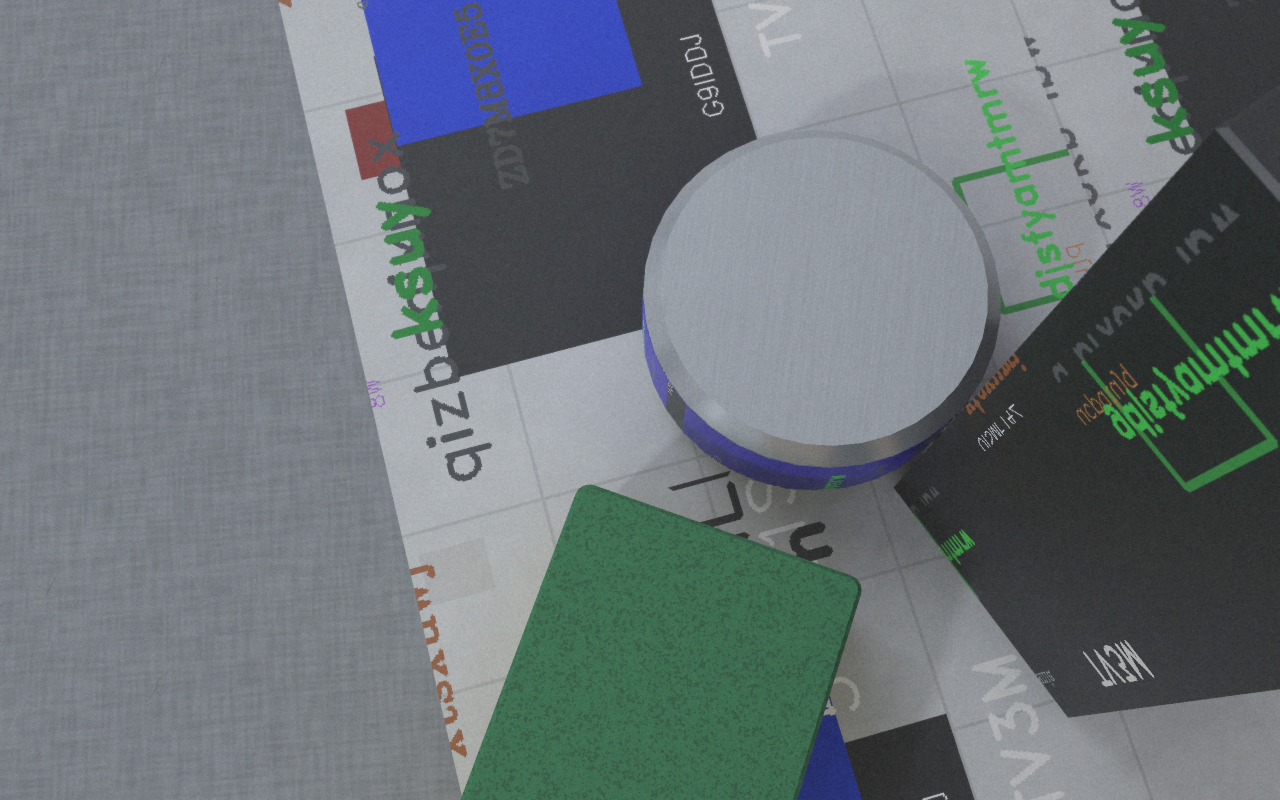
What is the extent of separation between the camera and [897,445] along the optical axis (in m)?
0.308

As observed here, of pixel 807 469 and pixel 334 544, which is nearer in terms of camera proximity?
pixel 807 469

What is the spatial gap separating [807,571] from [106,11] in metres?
0.250

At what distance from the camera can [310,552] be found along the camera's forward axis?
0.335 m

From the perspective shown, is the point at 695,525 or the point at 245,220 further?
the point at 245,220

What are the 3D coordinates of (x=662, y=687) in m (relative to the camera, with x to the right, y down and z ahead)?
(0.005, 0.062, 0.288)

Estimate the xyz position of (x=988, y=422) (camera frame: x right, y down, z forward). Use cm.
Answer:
(6.7, 0.4, 25.8)

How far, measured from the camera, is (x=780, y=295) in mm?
315

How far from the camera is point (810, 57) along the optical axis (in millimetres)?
371

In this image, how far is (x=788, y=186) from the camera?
0.322 m

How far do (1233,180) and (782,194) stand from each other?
17.4 centimetres

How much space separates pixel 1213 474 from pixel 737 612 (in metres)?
0.121

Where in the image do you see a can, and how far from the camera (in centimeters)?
[817, 309], 31.4 centimeters

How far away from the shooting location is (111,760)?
0.321 m

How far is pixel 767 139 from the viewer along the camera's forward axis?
329mm

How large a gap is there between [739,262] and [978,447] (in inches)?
3.03

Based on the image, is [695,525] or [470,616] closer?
[695,525]

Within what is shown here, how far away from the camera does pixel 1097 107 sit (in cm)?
36.7
